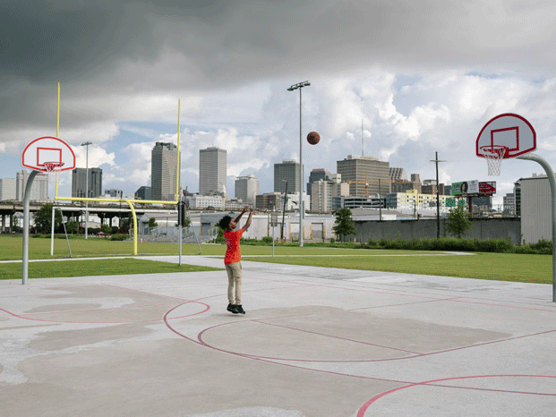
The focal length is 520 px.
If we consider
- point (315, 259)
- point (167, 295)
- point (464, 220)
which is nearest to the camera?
point (167, 295)

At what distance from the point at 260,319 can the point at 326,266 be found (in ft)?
54.6

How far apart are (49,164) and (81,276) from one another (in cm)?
474

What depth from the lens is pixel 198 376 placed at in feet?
21.6

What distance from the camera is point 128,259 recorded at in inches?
1248

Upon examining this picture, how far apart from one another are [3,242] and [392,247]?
49833 millimetres

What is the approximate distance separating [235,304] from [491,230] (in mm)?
59764

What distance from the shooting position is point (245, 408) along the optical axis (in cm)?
539

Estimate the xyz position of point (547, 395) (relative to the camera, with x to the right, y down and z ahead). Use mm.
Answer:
(3066, 2125, 5935)

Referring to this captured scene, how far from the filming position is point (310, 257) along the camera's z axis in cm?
3587

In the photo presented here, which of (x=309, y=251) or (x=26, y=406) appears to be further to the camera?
(x=309, y=251)

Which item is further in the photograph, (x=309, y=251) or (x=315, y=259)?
(x=309, y=251)

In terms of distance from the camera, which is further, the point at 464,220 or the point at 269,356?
the point at 464,220

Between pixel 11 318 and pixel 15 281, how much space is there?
8701 mm

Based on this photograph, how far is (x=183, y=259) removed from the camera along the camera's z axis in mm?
32770

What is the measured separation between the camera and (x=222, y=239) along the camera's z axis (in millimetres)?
76716

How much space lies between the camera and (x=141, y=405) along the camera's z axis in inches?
215

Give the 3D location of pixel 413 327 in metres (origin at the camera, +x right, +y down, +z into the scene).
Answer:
(2.62, 2.32, 10.11)

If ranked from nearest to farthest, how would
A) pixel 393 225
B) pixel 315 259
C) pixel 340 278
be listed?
1. pixel 340 278
2. pixel 315 259
3. pixel 393 225

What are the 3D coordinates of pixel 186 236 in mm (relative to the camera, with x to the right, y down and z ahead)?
(-13521, 4186, 77422)

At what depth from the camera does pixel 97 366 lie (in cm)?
703

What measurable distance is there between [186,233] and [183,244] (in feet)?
44.1

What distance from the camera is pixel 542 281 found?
63.6ft
